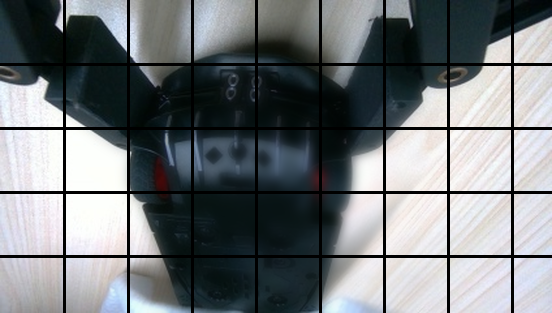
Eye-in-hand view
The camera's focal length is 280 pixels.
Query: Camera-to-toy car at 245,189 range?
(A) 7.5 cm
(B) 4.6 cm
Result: A
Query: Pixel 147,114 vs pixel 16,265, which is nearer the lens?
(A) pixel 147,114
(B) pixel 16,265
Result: A
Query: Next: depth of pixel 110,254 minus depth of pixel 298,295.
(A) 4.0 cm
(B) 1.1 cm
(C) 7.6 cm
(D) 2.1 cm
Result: A
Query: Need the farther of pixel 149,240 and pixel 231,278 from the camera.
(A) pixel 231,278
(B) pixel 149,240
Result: B
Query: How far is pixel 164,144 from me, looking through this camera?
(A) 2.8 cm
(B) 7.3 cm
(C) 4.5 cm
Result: B
